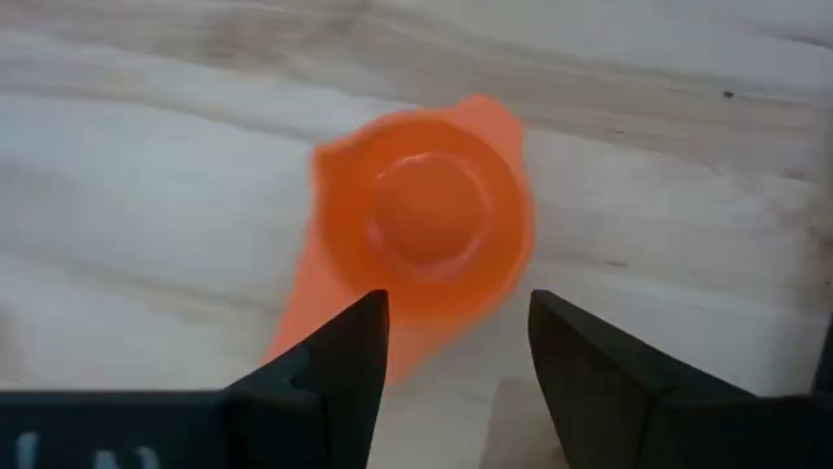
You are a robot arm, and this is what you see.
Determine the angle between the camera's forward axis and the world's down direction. approx. 7 deg
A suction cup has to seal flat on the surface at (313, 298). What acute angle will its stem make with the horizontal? approx. 82 deg
